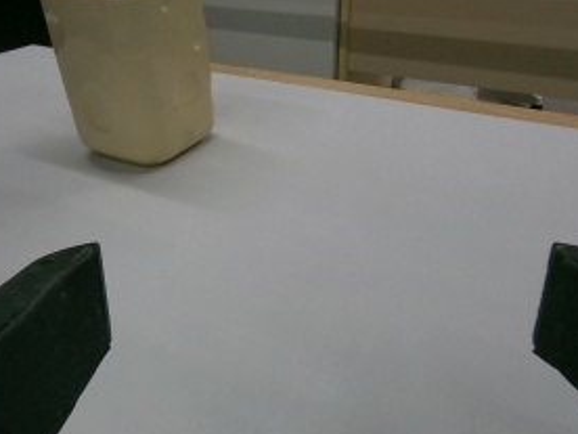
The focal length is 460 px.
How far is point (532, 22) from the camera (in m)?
1.196
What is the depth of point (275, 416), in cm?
16.0
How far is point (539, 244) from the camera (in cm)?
23.8
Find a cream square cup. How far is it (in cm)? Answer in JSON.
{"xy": [130, 49], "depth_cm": 26.8}
